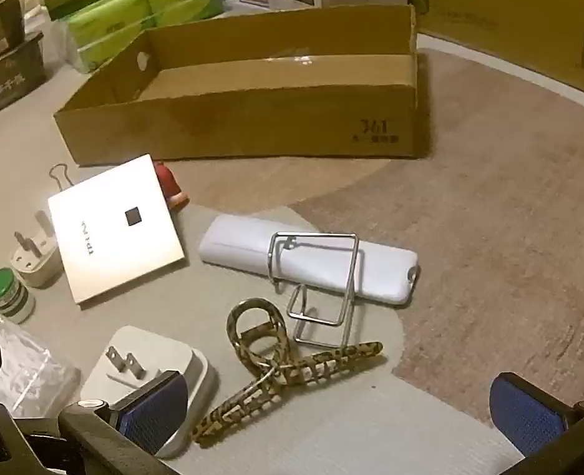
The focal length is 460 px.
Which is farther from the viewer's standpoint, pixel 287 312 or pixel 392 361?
pixel 287 312

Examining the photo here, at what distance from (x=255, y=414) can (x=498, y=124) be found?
32.3 centimetres

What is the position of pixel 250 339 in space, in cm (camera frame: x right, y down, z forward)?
(-2.4, 5.7, 25.7)

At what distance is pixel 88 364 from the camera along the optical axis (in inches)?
10.83

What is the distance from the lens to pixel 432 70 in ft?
1.560

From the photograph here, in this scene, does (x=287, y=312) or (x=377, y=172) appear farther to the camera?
(x=377, y=172)

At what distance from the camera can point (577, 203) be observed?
0.301 metres

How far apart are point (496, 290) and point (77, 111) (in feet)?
1.241

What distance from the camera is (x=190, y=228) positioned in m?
0.348

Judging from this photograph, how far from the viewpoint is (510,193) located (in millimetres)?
322

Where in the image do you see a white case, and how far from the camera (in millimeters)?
(314, 262), 286 millimeters

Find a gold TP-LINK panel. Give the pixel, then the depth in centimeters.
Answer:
[114, 225], 32.0 centimeters

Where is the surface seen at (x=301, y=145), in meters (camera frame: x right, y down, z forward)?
(0.007, -0.075, 0.377)

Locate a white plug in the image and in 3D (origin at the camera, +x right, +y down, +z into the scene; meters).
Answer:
(33, 257), at (-0.206, 0.013, 0.331)

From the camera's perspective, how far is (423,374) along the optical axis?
0.771 feet

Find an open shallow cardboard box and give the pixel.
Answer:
[239, 125]

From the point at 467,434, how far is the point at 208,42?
0.516 m

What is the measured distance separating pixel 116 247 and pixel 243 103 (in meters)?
0.146

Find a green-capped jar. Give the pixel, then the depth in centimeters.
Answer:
(6, 294), 29.3 centimeters

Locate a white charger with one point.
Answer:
(146, 368)

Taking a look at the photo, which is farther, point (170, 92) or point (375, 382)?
point (170, 92)

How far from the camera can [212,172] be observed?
0.392 meters

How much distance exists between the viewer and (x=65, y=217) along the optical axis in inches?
12.54
